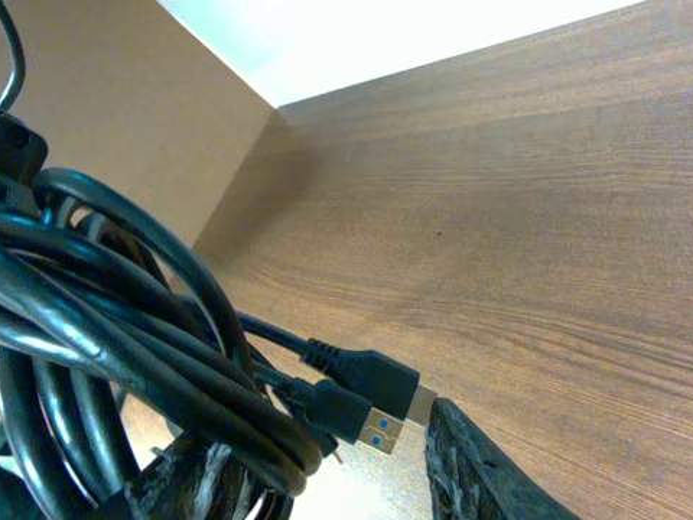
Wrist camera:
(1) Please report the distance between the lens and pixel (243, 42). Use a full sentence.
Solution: The camera is separated from pixel (243, 42) by 36.3 inches.
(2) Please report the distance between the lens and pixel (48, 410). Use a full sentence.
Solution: The camera is separated from pixel (48, 410) by 3.6 inches.
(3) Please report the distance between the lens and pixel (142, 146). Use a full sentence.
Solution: The camera is separated from pixel (142, 146) by 36.1 inches.
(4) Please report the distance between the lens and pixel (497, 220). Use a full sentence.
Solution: The camera is separated from pixel (497, 220) by 19.4 inches.
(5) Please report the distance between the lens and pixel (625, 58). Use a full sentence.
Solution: The camera is separated from pixel (625, 58) by 19.1 inches.
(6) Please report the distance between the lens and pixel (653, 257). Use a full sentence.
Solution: The camera is separated from pixel (653, 257) by 14.5 inches.
